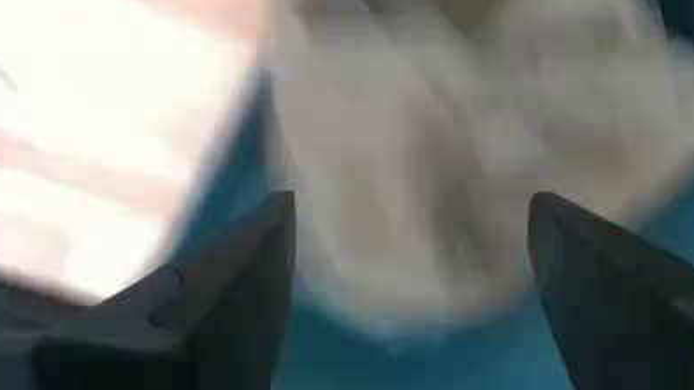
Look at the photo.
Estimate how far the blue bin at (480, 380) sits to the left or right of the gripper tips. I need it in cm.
Right 4.5 cm

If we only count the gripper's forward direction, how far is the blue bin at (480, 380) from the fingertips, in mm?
120 mm

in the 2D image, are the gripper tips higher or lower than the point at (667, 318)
Higher

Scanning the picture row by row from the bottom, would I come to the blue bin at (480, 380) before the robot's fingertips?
Yes

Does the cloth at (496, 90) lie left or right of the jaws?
Right

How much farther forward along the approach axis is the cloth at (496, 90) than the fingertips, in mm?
93 mm

